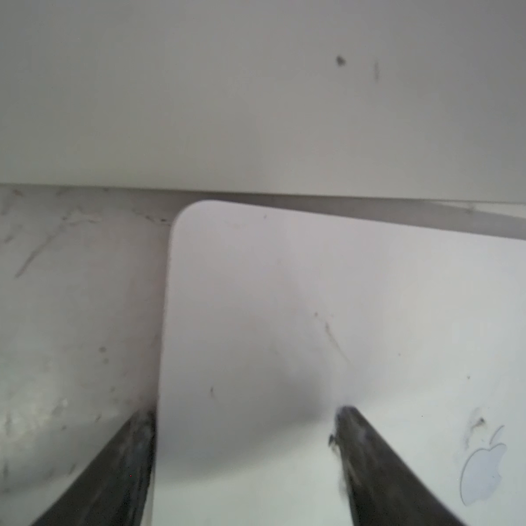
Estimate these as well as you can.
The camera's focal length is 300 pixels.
The off-center distance of the lid at (328, 318) from the gripper centerline is 0.028 m to the right.
Along where the gripper points, the separation between its tips and the lid at (328, 318) is 0.017 m.
